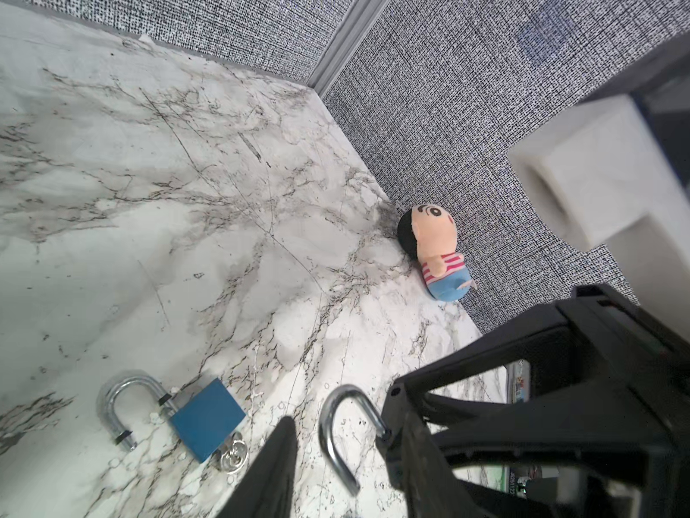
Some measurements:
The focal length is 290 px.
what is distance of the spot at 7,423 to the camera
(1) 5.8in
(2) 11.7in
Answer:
1
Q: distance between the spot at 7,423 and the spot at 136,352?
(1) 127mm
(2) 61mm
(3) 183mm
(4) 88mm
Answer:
2
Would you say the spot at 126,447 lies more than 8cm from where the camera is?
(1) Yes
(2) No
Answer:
1
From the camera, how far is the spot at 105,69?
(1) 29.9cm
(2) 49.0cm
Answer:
1
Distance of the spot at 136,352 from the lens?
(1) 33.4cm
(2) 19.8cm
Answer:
2
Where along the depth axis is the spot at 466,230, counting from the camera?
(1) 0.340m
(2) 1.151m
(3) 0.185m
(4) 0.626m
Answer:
4
